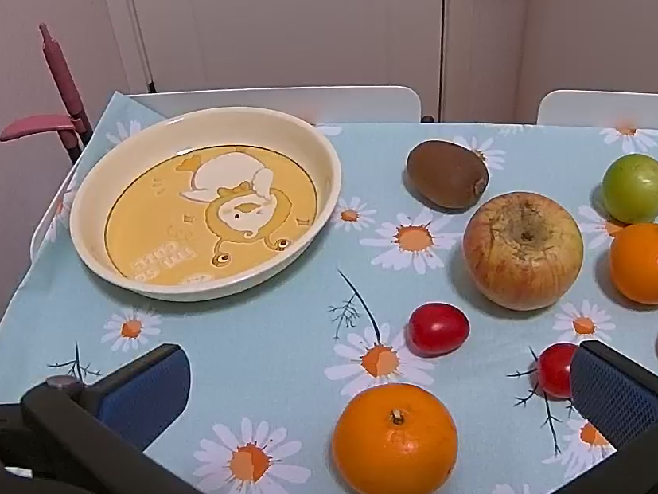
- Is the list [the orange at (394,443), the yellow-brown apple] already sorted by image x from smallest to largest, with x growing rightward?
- Yes
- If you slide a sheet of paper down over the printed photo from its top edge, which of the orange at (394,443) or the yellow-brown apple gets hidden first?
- The yellow-brown apple
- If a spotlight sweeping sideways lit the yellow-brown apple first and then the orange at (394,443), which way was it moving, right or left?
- Left
